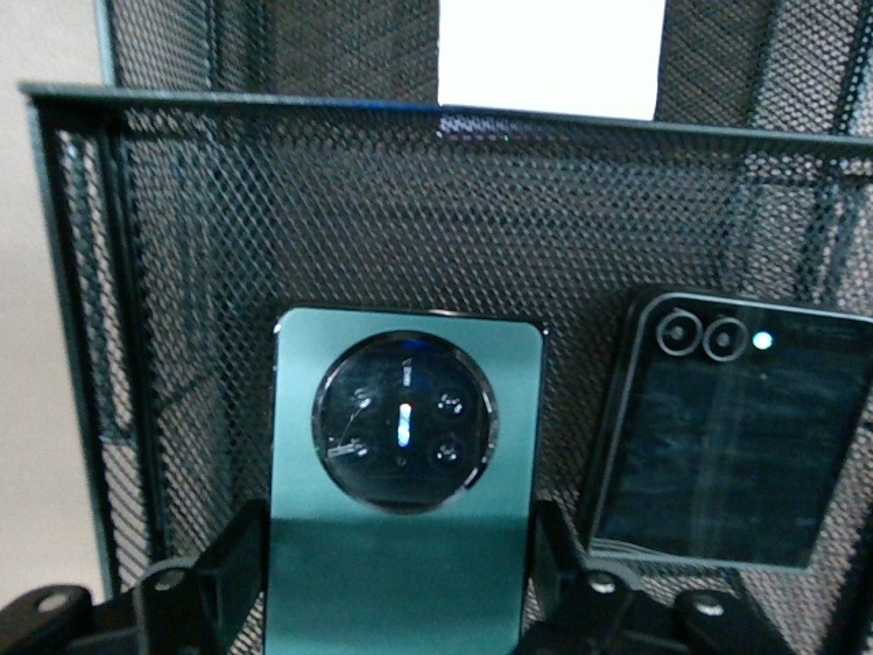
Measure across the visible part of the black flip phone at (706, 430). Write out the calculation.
True span ≈ 7.4 cm
Opposite edges: (604, 411), (845, 457)
Span in the image = √((845 - 604)² + (457 - 411)²) = 245 px
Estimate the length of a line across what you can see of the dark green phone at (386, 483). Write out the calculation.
True span ≈ 6.8 cm
Opposite edges: (272, 480), (532, 489)
Span in the image = √((532 - 272)² + (489 - 480)²) = 260 px
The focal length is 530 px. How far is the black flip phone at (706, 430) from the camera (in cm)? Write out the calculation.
Distance from the camera = focal length × true span / span in the image = 530 × 7.4 / 245 = 16.0 cm
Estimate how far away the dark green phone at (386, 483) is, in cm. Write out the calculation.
Distance from the camera = focal length × true span / span in the image = 530 × 6.8 / 260 = 13.9 cm
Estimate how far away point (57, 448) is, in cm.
29.1
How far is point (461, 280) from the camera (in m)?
0.27
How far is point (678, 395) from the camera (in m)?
0.15
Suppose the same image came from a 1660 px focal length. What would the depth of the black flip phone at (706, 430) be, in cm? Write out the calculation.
Distance from the camera = focal length × true span / span in the image = 1660 × 7.4 / 245 = 50.1 cm
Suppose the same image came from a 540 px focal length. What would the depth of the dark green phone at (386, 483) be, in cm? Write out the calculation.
Distance from the camera = focal length × true span / span in the image = 540 × 6.8 / 260 = 14.1 cm
